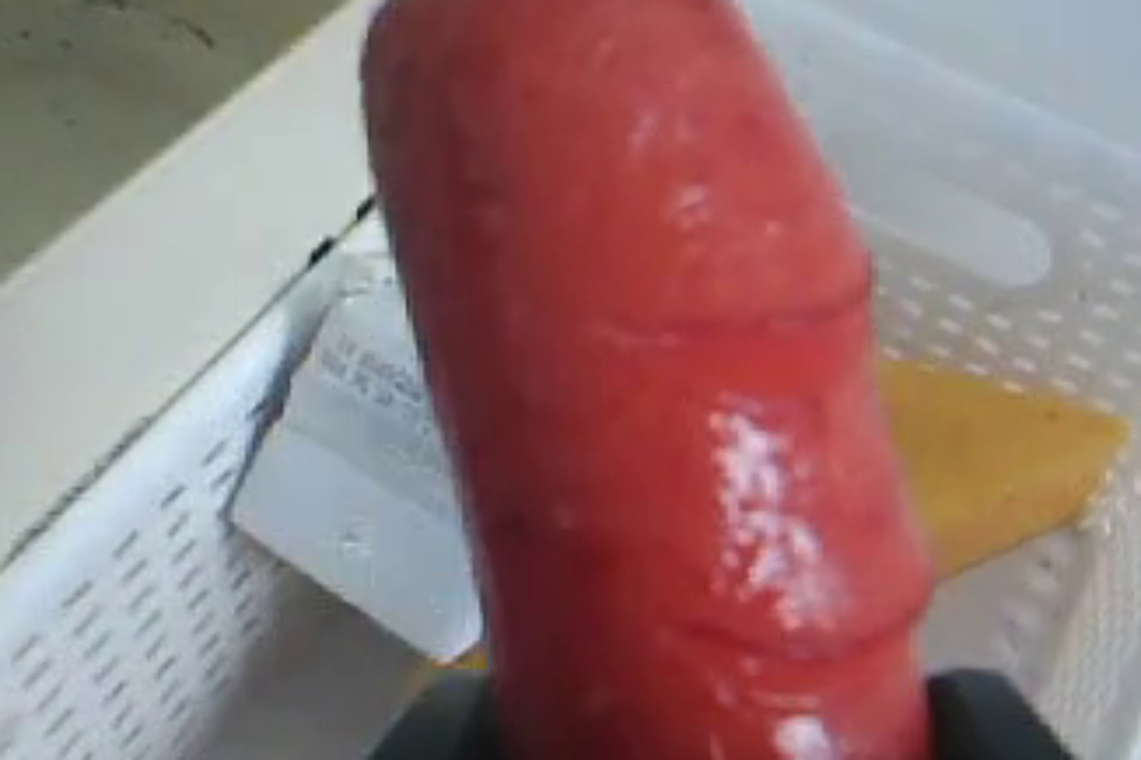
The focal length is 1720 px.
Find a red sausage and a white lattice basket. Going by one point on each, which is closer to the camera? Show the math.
Red sausage: at (635, 267), depth ≈ 9.0 cm
White lattice basket: at (145, 702), depth ≈ 28.2 cm
Compare the depths: 9.0 < 28.2
Closer to the camera: red sausage
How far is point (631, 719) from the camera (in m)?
0.09
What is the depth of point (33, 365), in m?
0.21
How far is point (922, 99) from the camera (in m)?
0.33
